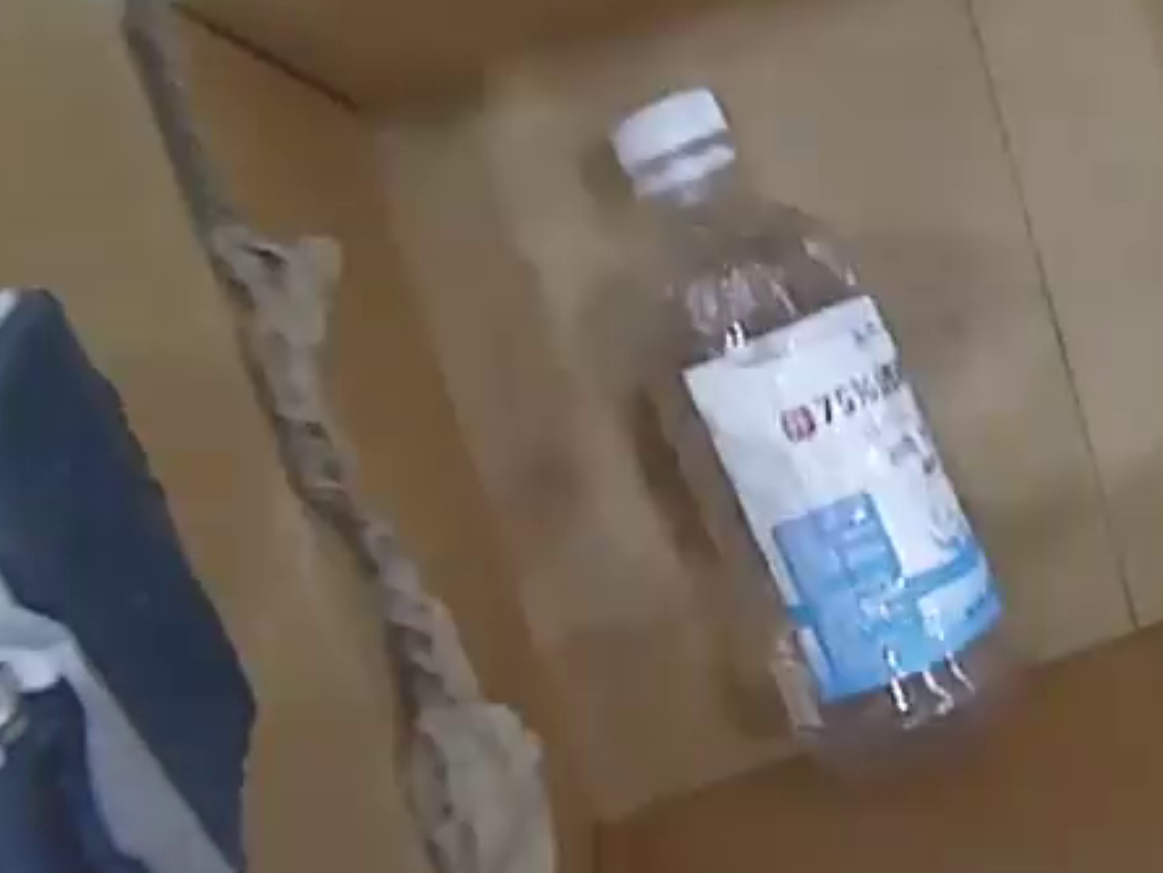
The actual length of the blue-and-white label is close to 9 centimetres.
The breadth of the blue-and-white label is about 5 centimetres.
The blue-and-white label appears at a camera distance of 31 centimetres.
